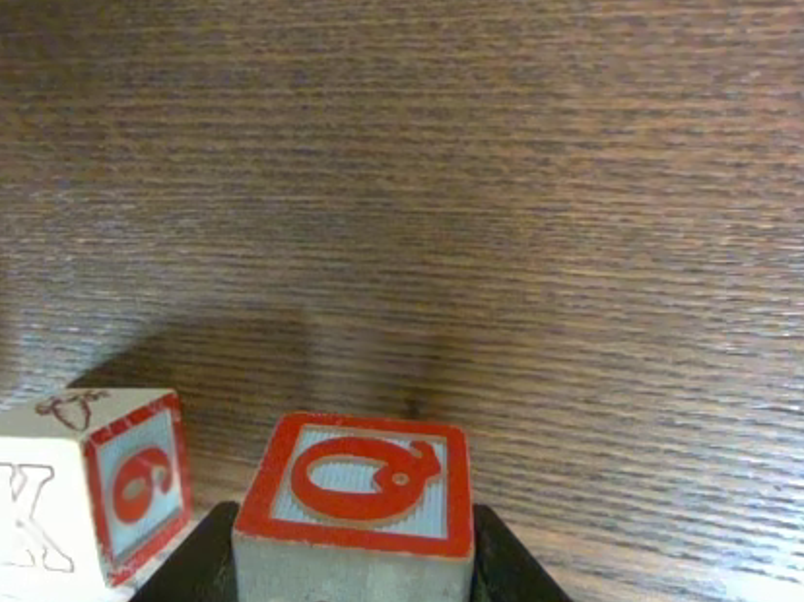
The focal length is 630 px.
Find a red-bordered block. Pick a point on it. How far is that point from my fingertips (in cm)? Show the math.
Where the fingertips would meet: pixel (346, 538), depth ~ 9.5 cm
Red-bordered block: pixel (360, 486), depth ~ 8.4 cm
Ahead = object depth - fingertip depth = 8.4 - 9.5 = -1.1 cm
Right of the fingertips ~ 0.2 cm
Down from the fingertips ~ -1.1 cm
Total distance = sqrt(ahead**2 + right**2 + down**2) = sqrt((-1.1)**2 + 0.2**2 + (-1.1)**2) = 1.6 cm
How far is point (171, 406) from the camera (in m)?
0.129
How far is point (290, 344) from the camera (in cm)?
12.3
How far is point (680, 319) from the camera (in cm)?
10.1
